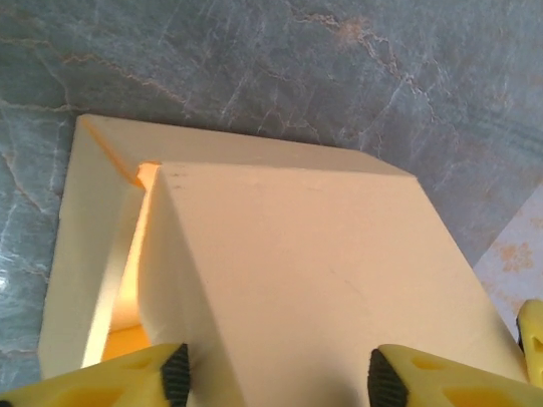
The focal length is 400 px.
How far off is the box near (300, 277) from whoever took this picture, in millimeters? 108 millimeters
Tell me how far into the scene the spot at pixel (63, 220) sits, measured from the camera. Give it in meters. 0.132 meters
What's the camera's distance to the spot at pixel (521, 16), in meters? 0.283 meters
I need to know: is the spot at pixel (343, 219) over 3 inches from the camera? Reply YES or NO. YES
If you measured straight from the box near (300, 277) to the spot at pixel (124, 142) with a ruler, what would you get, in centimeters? 6.1 centimeters
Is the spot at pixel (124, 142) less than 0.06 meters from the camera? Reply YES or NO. NO
